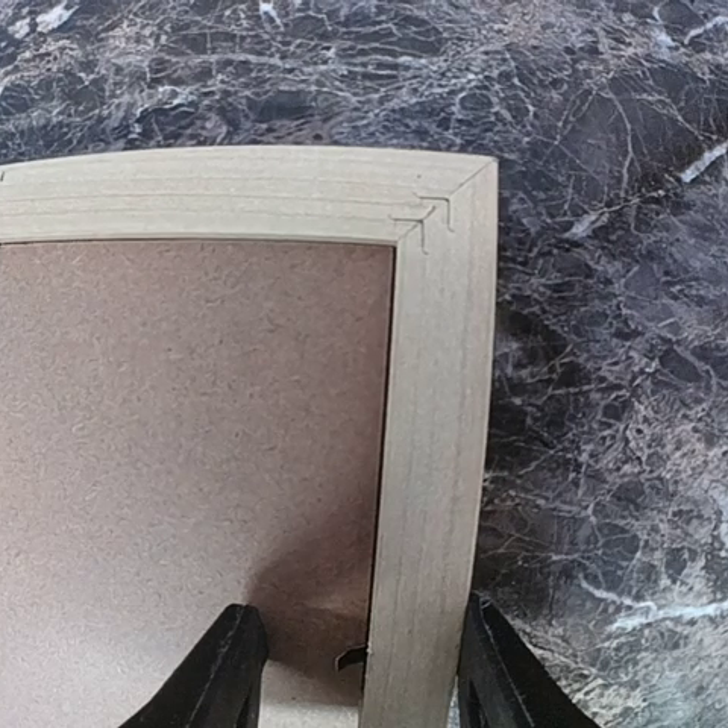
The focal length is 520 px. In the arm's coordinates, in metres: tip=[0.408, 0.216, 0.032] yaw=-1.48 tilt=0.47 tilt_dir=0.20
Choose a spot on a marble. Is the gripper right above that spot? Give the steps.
Marble: at (668, 542)
Going straight down, the gripper lands at: (359, 617)
Error right in the image ≈ 0.078 m
Error up in the image ≈ 0.007 m
Image right, in the arm's axes = (cos(yaw), sin(yaw)) = (cos(-1.48), sin(-1.48)) = (0.091, -0.996)
Image up, in the arm's axes = (-sin(yaw), cos(yaw)) = (0.996, 0.091)
Move = error right × image right + error up × image up = 0.078 × (0.091, -0.996) + 0.007 × (0.996, 0.091) = (0.014, -0.077) m
New position = tip + move = (0.408, 0.216) + (0.014, -0.077) = (0.422, 0.139) m
Length of the move = √(0.014² + (-0.077)²) = 0.078 m
Lined up (within 0.02 m)? 0.078 ≥ 0.02, so no
